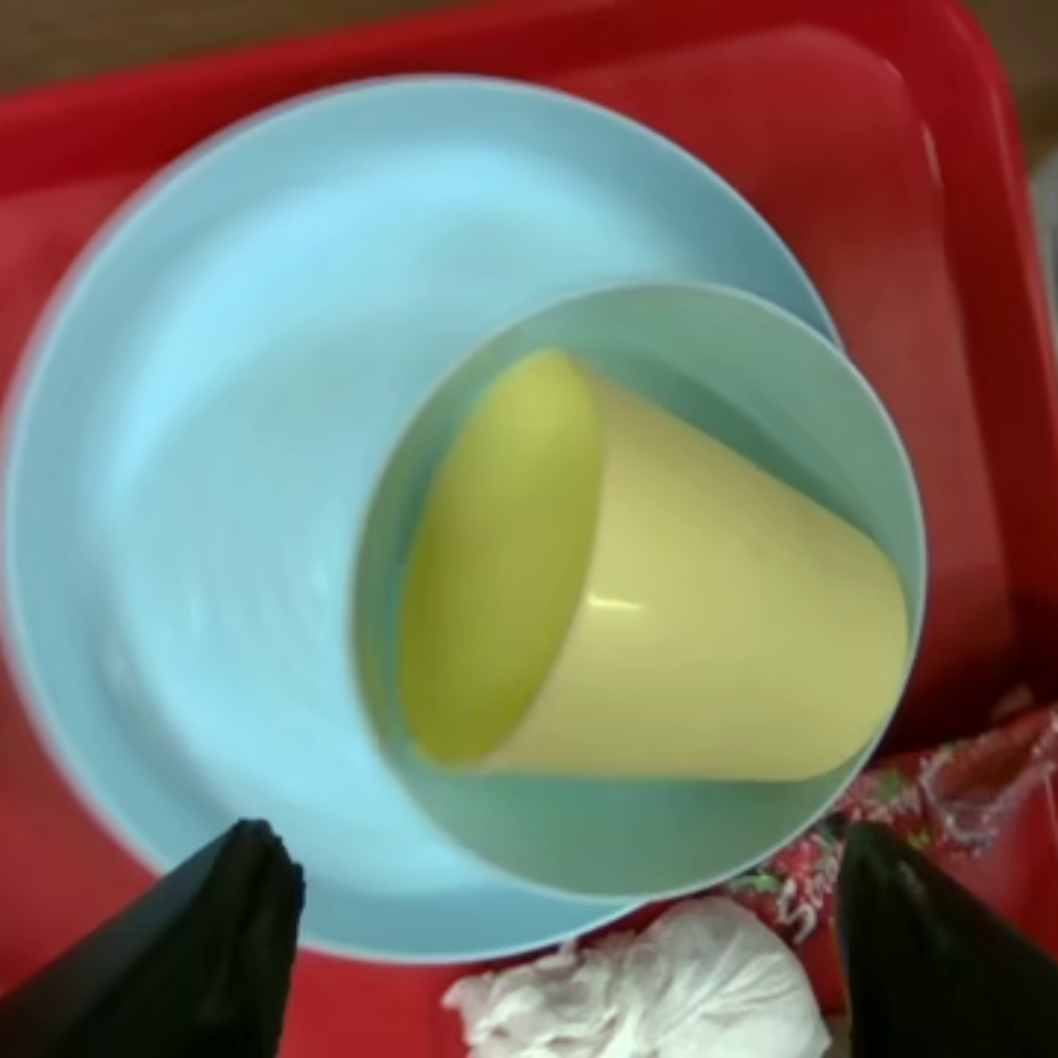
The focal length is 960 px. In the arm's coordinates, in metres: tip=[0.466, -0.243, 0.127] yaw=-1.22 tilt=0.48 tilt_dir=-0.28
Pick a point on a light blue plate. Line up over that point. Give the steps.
Light blue plate: at (421, 204)
Where the gripper would land: (430, 681)
Gap right in the image ~ 0.004 m
Gap up in the image ~ 0.094 m
Image right, in the arm's axes = (cos(yaw), sin(yaw)) = (cos(-1.22), sin(-1.22)) = (0.344, -0.939)
Image up, in the arm's axes = (-sin(yaw), cos(yaw)) = (0.939, 0.344)
Move = gap right * image right + gap up * image up = 0.004 * (0.344, -0.939) + 0.094 * (0.939, 0.344) = (0.090, 0.029) m
Target = tip + move = (0.466, -0.243) + (0.090, 0.029) = (0.556, -0.214) m
Distance to move = sqrt(0.090**2 + 0.029**2) = 0.095 m
Lined up already (within 0.02 m)? 0.095 >= 0.02, so no
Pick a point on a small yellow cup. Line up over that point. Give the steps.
Small yellow cup: at (656, 615)
Where the gripper would land: (430, 681)
Gap right in the image ~ 0.030 m
Gap up in the image ~ 0.016 m
Image right, in the arm's axes = (cos(yaw), sin(yaw)) = (cos(-1.22), sin(-1.22)) = (0.344, -0.939)
Image up, in the arm's axes = (-sin(yaw), cos(yaw)) = (0.939, 0.344)
Move = gap right * image right + gap up * image up = 0.030 * (0.344, -0.939) + 0.016 * (0.939, 0.344) = (0.025, -0.023) m
Target = tip + move = (0.466, -0.243) + (0.025, -0.023) = (0.491, -0.266) m
Distance to move = sqrt(0.025**2 + (-0.023)**2) = 0.034 m
Lined up already (within 0.02 m)? 0.034 >= 0.02, so no
